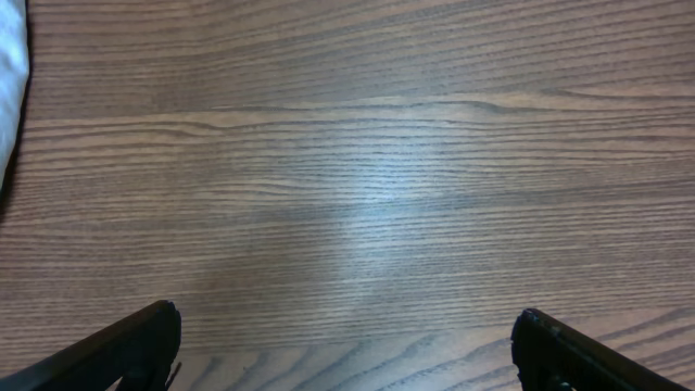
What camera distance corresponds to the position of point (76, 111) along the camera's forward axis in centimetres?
23.3

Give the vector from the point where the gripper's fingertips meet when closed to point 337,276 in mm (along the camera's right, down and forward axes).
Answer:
(-7, 19, 138)

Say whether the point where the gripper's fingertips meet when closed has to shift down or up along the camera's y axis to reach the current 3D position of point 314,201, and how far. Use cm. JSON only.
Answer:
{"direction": "up", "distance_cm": 3.0}

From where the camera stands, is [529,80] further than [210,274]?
Yes

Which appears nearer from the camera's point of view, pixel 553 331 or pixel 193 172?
pixel 553 331

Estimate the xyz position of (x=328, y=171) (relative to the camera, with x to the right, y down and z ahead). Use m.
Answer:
(-0.014, -0.017, 0.240)

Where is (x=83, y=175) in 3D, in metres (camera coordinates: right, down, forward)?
(-0.174, -0.014, 0.229)

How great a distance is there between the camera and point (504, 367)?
23.5 centimetres

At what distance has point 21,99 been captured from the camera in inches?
8.87

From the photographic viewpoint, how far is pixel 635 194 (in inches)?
9.93

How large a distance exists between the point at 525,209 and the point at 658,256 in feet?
0.341

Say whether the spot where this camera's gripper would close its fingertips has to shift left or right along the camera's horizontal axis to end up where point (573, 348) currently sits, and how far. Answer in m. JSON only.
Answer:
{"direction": "right", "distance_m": 0.047}

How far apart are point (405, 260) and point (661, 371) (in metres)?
0.195

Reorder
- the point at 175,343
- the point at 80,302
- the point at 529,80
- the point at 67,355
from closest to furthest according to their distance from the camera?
the point at 67,355, the point at 175,343, the point at 80,302, the point at 529,80

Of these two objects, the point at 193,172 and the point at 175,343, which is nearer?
the point at 175,343

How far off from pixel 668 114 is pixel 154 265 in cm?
38.0

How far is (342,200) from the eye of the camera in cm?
23.8

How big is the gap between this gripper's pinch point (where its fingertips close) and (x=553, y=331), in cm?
5.0

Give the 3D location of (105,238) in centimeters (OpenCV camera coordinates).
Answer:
(-15.7, 2.7, 22.6)

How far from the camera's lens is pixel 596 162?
0.829ft

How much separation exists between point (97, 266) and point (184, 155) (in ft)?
0.293

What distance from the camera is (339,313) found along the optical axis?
0.758 feet

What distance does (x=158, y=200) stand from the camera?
230 millimetres

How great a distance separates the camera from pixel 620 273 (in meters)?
0.246

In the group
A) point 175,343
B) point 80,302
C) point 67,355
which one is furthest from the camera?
point 80,302

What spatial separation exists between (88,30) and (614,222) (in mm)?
391

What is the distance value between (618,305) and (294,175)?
243 mm
